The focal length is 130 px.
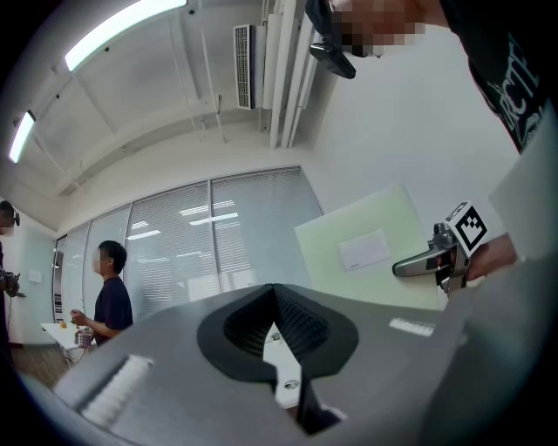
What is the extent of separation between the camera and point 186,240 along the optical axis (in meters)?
1.091

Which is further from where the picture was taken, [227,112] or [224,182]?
[227,112]

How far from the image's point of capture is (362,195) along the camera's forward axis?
1157mm

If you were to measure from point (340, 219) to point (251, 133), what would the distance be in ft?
7.242

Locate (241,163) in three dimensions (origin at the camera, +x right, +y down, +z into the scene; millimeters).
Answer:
(-473, -741, 1558)

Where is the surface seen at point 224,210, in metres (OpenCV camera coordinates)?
(-0.555, -0.114, 1.277)

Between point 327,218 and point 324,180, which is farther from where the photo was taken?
point 324,180

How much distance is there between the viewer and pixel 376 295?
22.1 centimetres

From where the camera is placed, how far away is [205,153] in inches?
62.79

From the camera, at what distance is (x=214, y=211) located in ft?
4.144

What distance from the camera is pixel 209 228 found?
1.160 m

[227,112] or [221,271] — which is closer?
[221,271]

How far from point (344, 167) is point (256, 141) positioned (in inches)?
51.59

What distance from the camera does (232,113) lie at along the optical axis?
1.791 metres

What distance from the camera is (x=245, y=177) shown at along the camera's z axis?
1492mm

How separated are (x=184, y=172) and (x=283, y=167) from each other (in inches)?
50.87

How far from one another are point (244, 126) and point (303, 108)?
113.2cm
